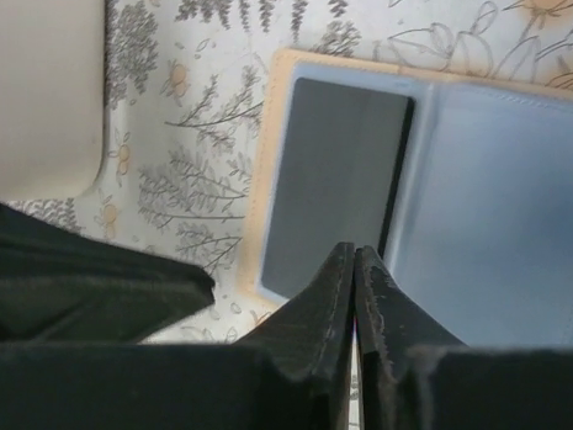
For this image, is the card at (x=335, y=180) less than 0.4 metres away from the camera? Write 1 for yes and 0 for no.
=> 1
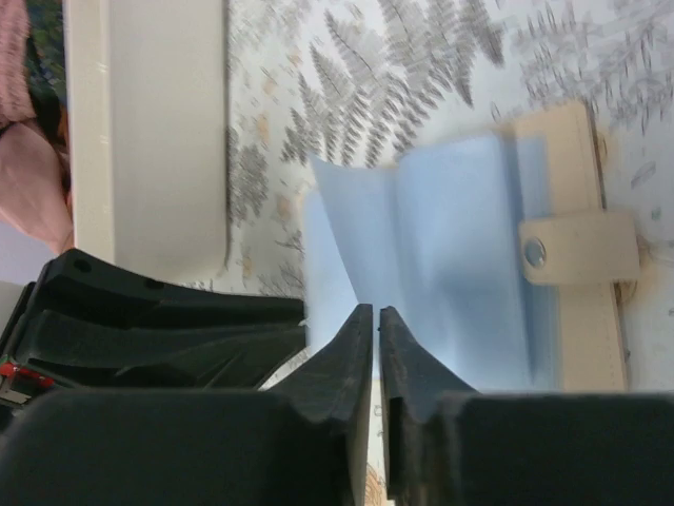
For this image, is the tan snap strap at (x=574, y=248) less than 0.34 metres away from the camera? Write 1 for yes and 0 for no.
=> 1
